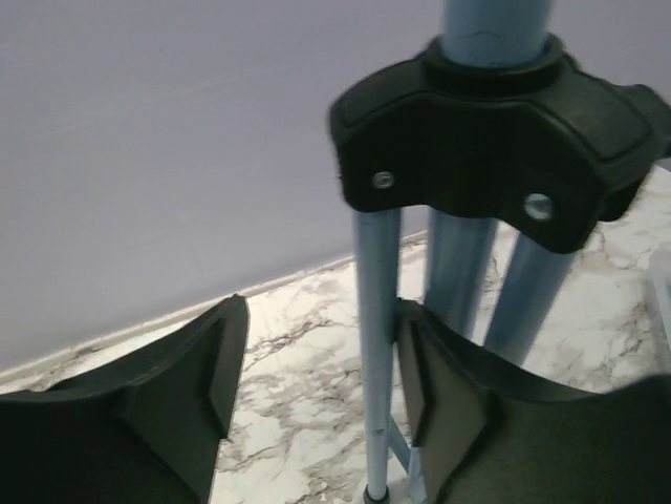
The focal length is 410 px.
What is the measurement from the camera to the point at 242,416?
38.2 centimetres

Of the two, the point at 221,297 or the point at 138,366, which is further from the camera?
the point at 221,297

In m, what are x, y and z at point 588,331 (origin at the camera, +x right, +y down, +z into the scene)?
(0.248, 0.074, 0.405)

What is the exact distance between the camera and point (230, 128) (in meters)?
0.38

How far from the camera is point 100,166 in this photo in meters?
0.36

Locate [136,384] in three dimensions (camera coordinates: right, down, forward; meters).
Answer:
(-0.036, 0.023, 0.073)

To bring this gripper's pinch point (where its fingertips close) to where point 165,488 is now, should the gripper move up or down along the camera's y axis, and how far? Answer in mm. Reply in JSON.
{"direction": "down", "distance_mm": 28}

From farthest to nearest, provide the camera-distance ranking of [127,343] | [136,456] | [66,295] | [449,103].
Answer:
1. [127,343]
2. [66,295]
3. [449,103]
4. [136,456]

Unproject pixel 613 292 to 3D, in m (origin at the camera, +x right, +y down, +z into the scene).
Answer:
(0.294, 0.038, 0.435)

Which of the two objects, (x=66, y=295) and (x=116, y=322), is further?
(x=116, y=322)

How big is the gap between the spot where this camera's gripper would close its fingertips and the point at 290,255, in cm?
35.8

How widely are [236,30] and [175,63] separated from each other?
0.185 ft

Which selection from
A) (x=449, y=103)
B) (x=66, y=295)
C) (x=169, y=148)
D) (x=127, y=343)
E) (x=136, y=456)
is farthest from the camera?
(x=127, y=343)

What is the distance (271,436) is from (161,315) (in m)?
0.21

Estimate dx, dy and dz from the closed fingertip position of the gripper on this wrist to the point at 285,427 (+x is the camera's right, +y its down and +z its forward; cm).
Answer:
(-4.1, 13.5, 22.1)

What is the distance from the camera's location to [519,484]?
2.32 inches

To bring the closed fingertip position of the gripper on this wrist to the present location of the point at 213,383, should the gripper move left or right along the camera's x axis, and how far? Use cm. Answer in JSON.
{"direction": "left", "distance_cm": 2.7}

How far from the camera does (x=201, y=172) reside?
1.310 feet

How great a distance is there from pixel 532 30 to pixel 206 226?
393 millimetres

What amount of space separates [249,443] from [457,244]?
31.5cm

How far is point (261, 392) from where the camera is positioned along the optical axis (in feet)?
1.31

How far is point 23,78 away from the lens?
0.30m

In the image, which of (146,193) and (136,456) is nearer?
(136,456)

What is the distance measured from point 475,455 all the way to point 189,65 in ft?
1.19

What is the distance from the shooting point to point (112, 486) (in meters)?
0.07

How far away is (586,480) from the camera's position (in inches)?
1.75

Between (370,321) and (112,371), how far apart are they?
81 mm
